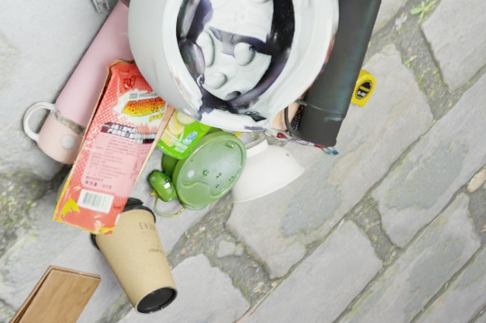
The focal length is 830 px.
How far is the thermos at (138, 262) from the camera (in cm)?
111.2
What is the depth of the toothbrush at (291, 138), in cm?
129.9
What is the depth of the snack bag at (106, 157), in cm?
94.9
